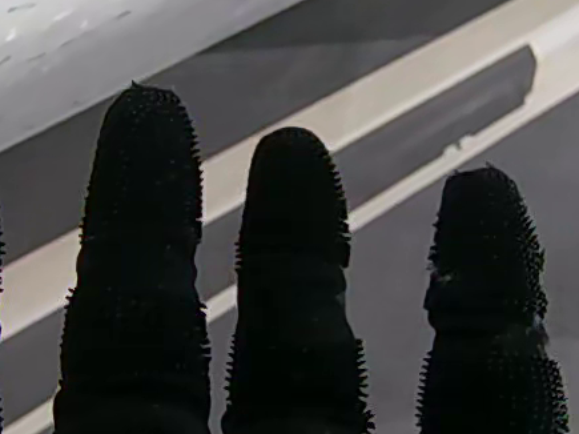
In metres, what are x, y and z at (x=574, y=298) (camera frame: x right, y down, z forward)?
(0.245, 0.068, 0.641)

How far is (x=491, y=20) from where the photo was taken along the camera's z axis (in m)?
0.621

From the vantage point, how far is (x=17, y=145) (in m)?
0.475

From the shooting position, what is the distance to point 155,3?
36.1cm

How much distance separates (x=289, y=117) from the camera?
21.78 inches

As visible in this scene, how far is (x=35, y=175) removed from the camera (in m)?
0.480

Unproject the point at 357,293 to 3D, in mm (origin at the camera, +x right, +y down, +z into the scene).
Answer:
(52, 57, 567)

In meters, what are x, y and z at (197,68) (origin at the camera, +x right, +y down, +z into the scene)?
(-0.068, -0.110, 0.526)

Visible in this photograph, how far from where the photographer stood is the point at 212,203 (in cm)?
52.8

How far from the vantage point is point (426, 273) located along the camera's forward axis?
590 millimetres

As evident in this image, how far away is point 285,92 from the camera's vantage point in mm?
553

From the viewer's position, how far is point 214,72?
1.743 feet
